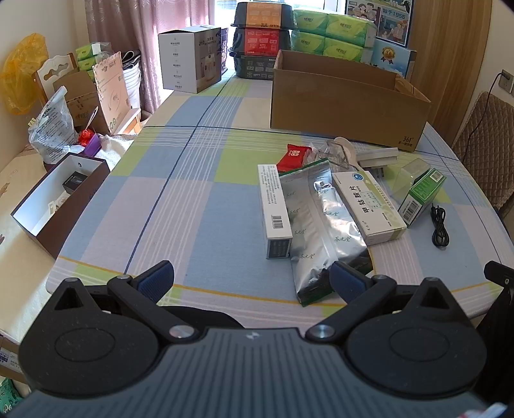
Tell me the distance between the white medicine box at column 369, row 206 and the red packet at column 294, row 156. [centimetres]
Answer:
14.4 centimetres
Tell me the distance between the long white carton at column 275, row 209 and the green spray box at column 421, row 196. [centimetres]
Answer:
20.4 centimetres
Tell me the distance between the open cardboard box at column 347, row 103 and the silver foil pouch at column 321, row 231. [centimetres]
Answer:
29.6 centimetres
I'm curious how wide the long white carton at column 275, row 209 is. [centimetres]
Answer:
2.8 centimetres
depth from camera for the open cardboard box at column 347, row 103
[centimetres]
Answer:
40.1 centimetres
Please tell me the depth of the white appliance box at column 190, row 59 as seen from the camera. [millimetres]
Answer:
534 millimetres
